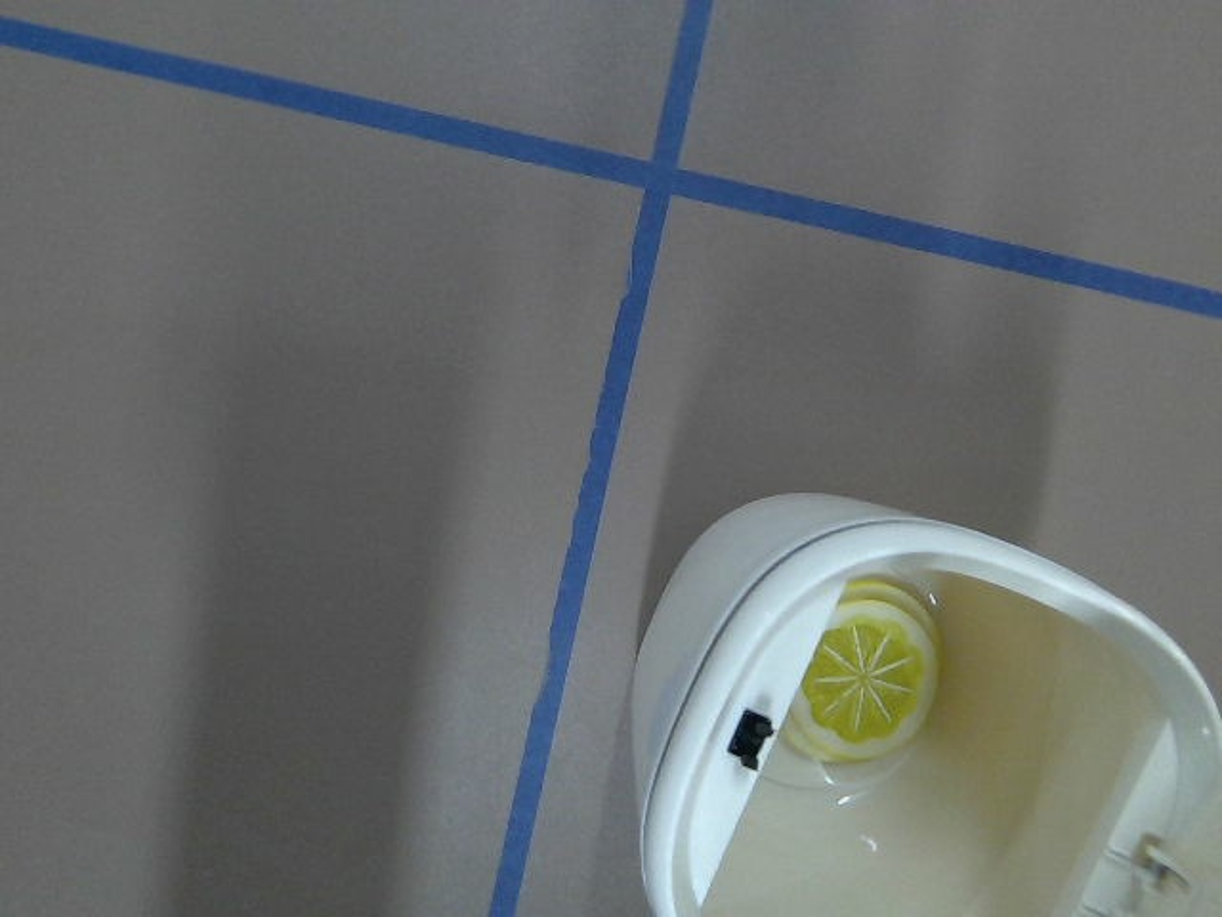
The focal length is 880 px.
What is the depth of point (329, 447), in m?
0.337
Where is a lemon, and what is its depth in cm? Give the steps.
Location: (867, 692)
Opposite edges: (833, 761), (912, 597)
Apparent size = sqrt((912 - 833)**2 + (761 - 597)**2) = 182 px
Physical size ~ 7.1 cm
Depth = focal length * physical size / apparent size = 880 * 7.1 / 182 = 34.3 cm
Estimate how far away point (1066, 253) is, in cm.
34.4
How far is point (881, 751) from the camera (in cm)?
34.4
